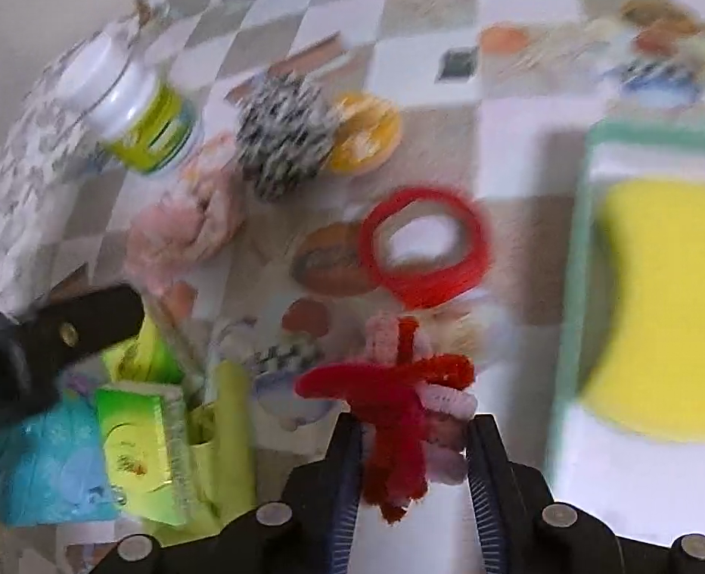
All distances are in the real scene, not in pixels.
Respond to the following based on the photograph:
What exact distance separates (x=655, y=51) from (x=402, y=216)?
0.177 meters

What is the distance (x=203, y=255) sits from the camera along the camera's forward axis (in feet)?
0.782

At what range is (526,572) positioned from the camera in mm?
63

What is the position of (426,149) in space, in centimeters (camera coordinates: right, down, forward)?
(3.7, -7.0, 22.9)

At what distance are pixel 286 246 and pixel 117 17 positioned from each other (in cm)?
53.1

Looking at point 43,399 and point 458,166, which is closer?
point 43,399

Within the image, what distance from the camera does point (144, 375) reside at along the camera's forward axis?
0.219 meters

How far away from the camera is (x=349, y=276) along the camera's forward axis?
22.0 cm

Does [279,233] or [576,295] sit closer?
[576,295]

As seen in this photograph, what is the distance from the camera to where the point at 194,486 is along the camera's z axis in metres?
0.192

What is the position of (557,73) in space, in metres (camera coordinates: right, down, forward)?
(0.107, -0.117, 0.215)

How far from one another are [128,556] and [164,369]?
0.162 meters

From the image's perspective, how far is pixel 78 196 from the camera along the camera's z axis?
0.353 m

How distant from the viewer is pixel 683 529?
0.125 metres

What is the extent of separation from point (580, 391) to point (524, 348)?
0.030 meters

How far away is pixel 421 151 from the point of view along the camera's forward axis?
22.9cm

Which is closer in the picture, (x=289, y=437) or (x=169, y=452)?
(x=169, y=452)
